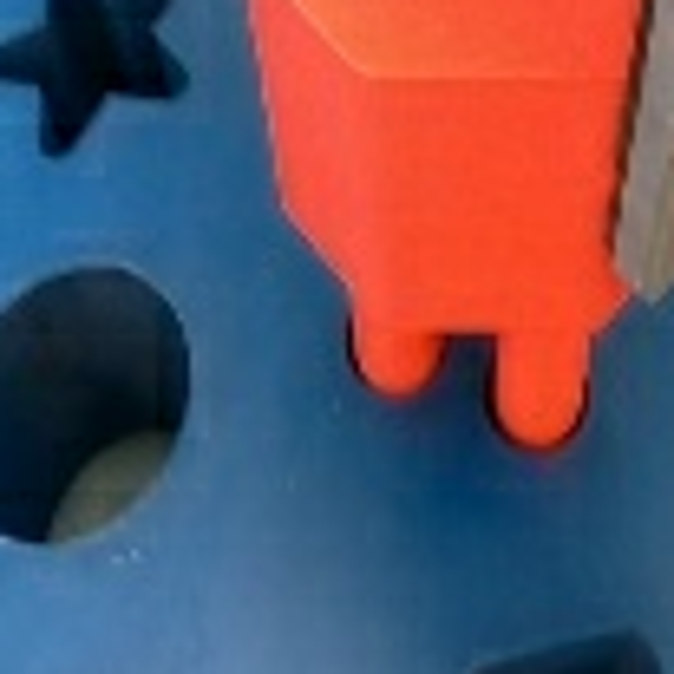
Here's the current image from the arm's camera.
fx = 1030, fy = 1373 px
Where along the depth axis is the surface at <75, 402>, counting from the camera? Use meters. Looks like 0.231m.
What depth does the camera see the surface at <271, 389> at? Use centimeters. About 18.9cm.
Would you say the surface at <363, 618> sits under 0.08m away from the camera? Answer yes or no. No
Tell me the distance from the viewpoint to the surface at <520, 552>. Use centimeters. I'd estimate 17.1cm.
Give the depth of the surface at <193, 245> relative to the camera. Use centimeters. The camera is 20.4cm from the surface at <193, 245>.
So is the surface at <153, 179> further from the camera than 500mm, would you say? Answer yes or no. No
